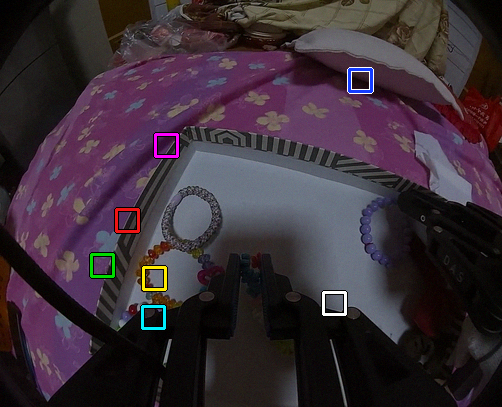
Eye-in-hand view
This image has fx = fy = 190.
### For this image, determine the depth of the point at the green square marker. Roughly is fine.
around 6 inches

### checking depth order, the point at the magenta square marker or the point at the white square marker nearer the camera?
the point at the white square marker

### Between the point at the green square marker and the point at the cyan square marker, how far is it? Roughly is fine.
around 6 inches

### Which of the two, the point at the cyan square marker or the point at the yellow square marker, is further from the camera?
the point at the yellow square marker

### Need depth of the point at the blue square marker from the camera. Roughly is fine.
around 12 inches

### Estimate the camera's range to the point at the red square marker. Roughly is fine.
around 5 inches

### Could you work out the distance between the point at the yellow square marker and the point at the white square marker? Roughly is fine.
around 6 inches

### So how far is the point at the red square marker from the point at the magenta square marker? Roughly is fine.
around 5 inches

